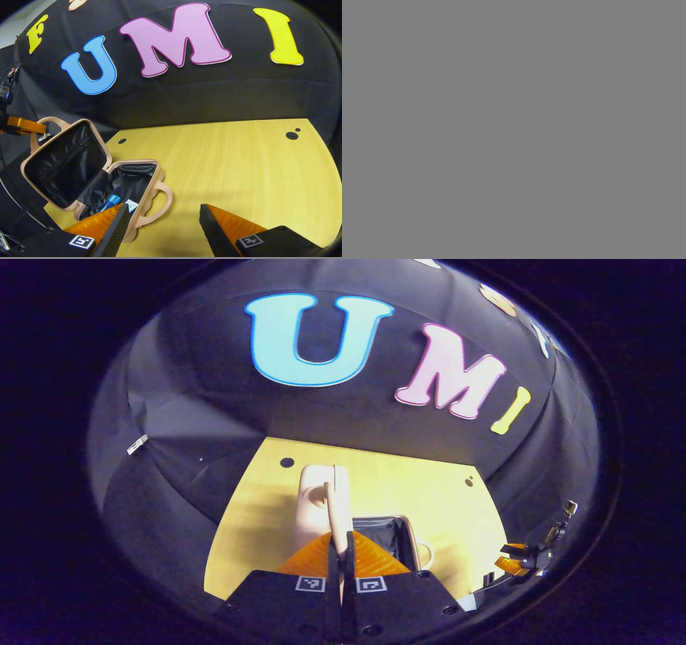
nearest pick (the spot at 90,110, the spot at 259,157) ... spot at 259,157
nearest pick (the suitcase @ 123,185, the spot at 182,99) ... suitcase @ 123,185
nearest pick (the spot at 223,177, the spot at 129,69) ... spot at 223,177
the spot at 221,179 z-depth (millimetres) ... 407
distance from camera to the spot at 82,141 (millimetres) ... 458
the spot at 182,99 to the suitcase @ 123,185 dist (millimetres) ... 468
